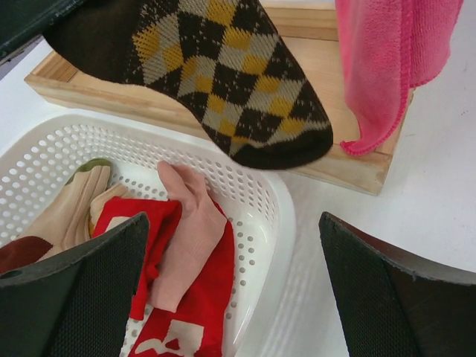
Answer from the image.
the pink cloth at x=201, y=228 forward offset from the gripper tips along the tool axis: 6.8 centimetres
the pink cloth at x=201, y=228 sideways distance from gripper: left: 3.2 centimetres
